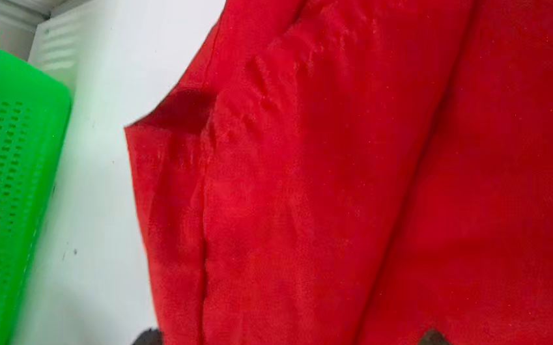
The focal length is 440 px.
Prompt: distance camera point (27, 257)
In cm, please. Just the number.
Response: 48.2

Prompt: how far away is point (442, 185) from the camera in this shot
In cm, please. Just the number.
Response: 17.7

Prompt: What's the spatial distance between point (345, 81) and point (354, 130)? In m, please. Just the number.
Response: 0.021

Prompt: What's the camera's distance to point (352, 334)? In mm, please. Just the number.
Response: 186

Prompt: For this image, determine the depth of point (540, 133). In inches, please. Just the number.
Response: 5.9

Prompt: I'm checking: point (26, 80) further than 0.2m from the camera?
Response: yes

